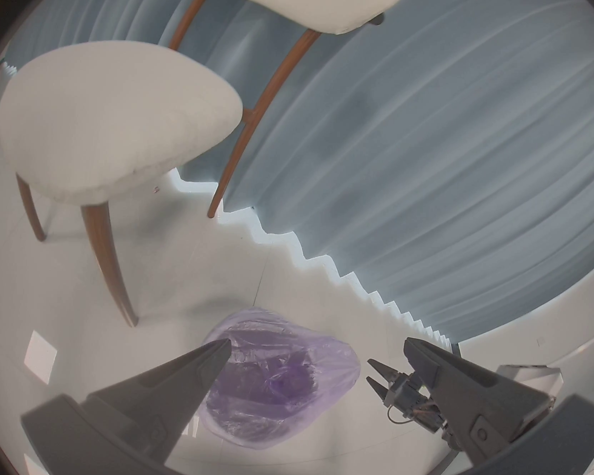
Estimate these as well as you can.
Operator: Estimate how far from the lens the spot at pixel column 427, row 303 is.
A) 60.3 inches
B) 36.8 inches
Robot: B
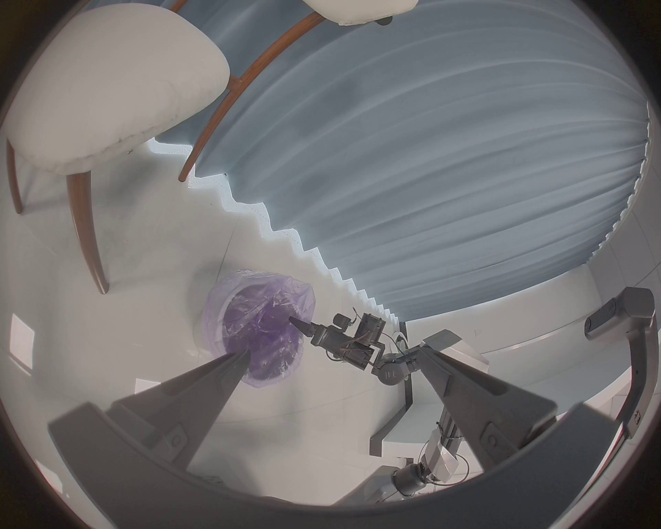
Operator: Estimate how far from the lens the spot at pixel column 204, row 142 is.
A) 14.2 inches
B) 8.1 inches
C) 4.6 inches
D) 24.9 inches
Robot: A
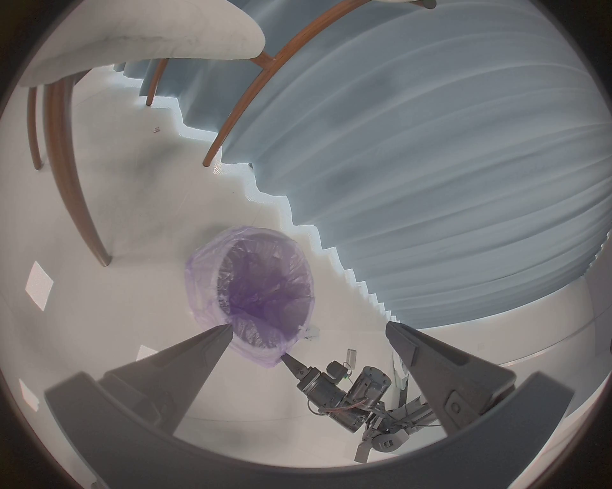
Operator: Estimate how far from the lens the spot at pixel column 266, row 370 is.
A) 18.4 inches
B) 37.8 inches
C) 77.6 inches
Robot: A
